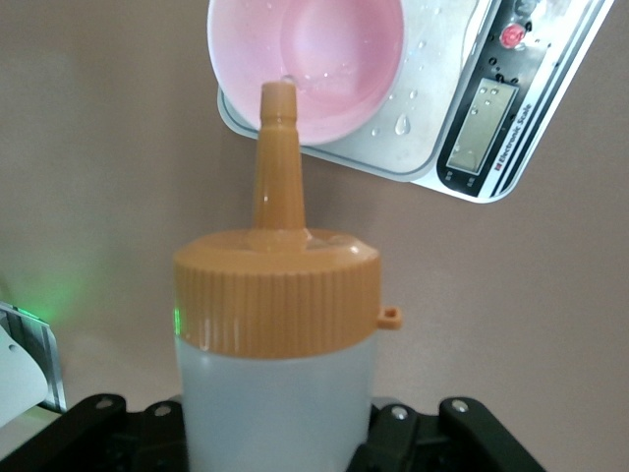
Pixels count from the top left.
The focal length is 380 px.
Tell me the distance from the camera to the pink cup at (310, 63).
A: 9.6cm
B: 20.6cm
B: 20.6cm
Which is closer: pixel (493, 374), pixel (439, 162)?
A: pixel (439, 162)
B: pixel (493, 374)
A: pixel (439, 162)
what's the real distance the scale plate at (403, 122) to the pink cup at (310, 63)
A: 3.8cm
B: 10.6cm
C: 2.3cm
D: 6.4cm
D: 6.4cm
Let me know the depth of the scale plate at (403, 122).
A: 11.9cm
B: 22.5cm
B: 22.5cm
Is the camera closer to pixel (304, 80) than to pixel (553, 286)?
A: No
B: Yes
B: Yes
